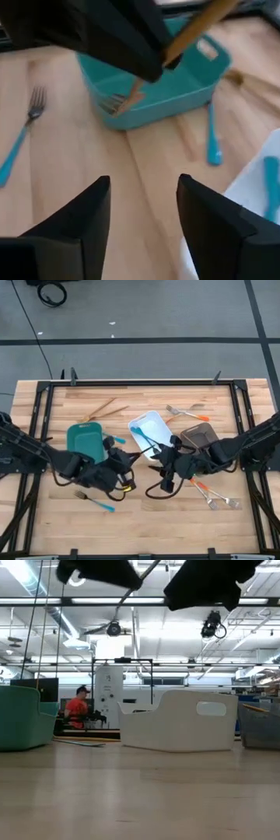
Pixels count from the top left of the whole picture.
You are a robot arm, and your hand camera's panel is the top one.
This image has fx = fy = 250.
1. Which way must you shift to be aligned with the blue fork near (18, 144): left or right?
Left.
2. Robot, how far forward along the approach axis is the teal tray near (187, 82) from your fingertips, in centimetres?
34.7 cm.
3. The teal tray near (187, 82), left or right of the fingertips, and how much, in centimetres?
10.0 cm to the right.
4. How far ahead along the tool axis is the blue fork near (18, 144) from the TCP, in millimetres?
235 mm.
